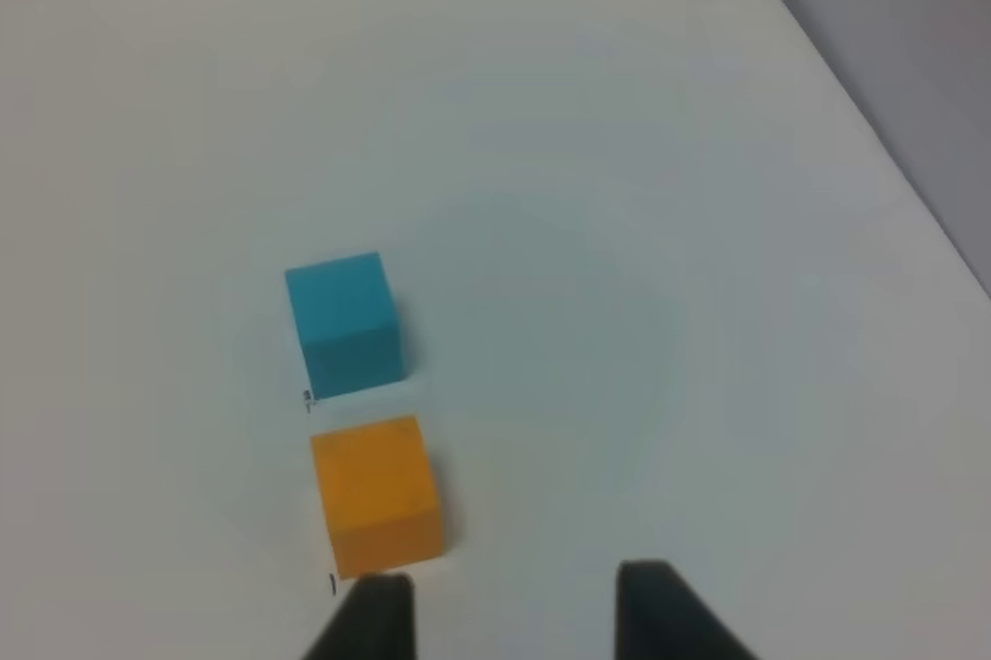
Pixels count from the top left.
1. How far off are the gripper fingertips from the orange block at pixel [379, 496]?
roughly 252 millimetres
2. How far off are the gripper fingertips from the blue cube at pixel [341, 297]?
roughly 316 millimetres
